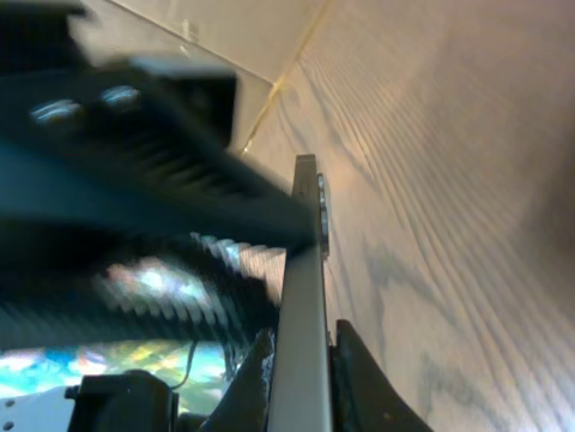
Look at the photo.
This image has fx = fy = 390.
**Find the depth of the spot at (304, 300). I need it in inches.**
3.2 inches

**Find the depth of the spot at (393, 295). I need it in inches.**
11.1 inches

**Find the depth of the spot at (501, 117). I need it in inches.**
9.8 inches

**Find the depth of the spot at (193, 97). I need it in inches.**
6.2 inches

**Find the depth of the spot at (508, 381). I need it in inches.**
7.5 inches

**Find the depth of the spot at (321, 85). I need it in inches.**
21.4 inches

